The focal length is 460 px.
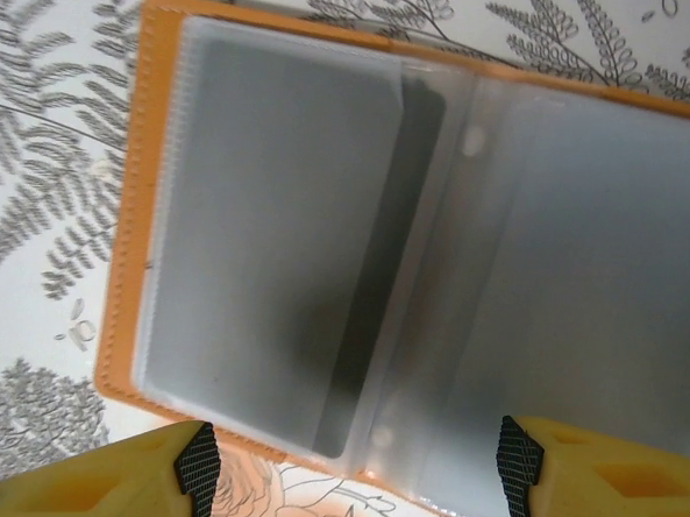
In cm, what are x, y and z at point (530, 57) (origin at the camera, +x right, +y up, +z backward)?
(3.8, 4.1, -9.3)

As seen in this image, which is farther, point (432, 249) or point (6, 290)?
point (6, 290)

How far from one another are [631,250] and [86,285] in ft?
0.45

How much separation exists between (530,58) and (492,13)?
0.039 feet

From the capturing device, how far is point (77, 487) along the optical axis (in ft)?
0.23

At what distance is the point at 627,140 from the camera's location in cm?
8.4

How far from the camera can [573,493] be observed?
0.06m

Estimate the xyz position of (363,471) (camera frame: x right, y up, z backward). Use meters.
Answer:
(0.004, -0.051, -0.108)

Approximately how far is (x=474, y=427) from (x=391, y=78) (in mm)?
76

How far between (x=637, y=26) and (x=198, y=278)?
0.351 feet

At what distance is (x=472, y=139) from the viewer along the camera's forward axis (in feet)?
0.30

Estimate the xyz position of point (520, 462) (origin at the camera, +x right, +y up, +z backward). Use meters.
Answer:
(0.033, -0.038, -0.082)

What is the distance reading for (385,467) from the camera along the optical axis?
0.11 metres

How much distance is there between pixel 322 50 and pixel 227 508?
0.13 meters

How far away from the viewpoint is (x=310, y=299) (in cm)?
10.3

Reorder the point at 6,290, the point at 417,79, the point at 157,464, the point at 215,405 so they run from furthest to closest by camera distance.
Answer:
the point at 6,290, the point at 215,405, the point at 417,79, the point at 157,464

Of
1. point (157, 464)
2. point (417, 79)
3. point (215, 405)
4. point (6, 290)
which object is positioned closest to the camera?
point (157, 464)

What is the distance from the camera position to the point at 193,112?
10.3 centimetres

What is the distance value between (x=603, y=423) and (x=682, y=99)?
0.07 metres

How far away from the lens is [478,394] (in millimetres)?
97

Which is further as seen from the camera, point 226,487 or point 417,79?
point 226,487

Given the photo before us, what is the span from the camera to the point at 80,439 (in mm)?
141

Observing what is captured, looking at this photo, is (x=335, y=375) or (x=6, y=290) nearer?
(x=335, y=375)
